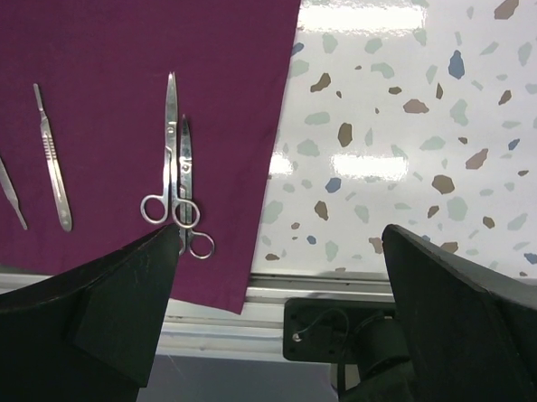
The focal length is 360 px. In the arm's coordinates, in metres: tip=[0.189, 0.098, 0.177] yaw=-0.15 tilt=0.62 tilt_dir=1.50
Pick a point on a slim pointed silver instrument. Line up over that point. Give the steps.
Slim pointed silver instrument: pixel (61, 198)
Where the gripper would land: (294, 162)
Gap right in the picture: about -0.218 m
Gap up in the picture: about -0.035 m
Picture right, in the arm's axes = (cos(yaw), sin(yaw)) = (cos(-0.15), sin(-0.15)) = (0.989, -0.149)
Picture up, in the arm's axes = (-sin(yaw), cos(yaw)) = (0.149, 0.989)
Move = gap right * picture right + gap up * picture up = -0.218 * (0.989, -0.149) + (-0.035) * (0.149, 0.989) = (-0.221, -0.002) m
Goal = tip + move = (0.189, 0.098) + (-0.221, -0.002) = (-0.032, 0.096) m
Length of the move = sqrt((-0.221)^2 + (-0.002)^2) = 0.221 m
Lined up before moving (within 0.02 m)? 0.221 >= 0.02, so no
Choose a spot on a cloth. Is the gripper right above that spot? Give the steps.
Cloth: pixel (100, 36)
Where the gripper would land: (294, 162)
Gap right in the picture: about -0.158 m
Gap up in the picture: about 0.105 m
Picture right, in the arm's axes = (cos(yaw), sin(yaw)) = (cos(-0.15), sin(-0.15)) = (0.989, -0.149)
Picture up, in the arm's axes = (-sin(yaw), cos(yaw)) = (0.149, 0.989)
Move = gap right * picture right + gap up * picture up = -0.158 * (0.989, -0.149) + 0.105 * (0.149, 0.989) = (-0.141, 0.127) m
Goal = tip + move = (0.189, 0.098) + (-0.141, 0.127) = (0.048, 0.225) m
Length of the move = sqrt((-0.141)^2 + 0.127^2) = 0.190 m
Lined up (within 0.02 m)? 0.190 >= 0.02, so no
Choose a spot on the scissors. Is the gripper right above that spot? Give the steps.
Scissors: pixel (183, 205)
Where the gripper would land: (294, 162)
Gap right in the picture: about -0.101 m
Gap up in the picture: about -0.040 m
Picture right, in the arm's axes = (cos(yaw), sin(yaw)) = (cos(-0.15), sin(-0.15)) = (0.989, -0.149)
Picture up, in the arm's axes = (-sin(yaw), cos(yaw)) = (0.149, 0.989)
Move = gap right * picture right + gap up * picture up = -0.101 * (0.989, -0.149) + (-0.040) * (0.149, 0.989) = (-0.106, -0.025) m
Goal = tip + move = (0.189, 0.098) + (-0.106, -0.025) = (0.083, 0.073) m
Length of the move = sqrt((-0.106)^2 + (-0.025)^2) = 0.109 m
Lined up (within 0.02 m)? 0.109 >= 0.02, so no
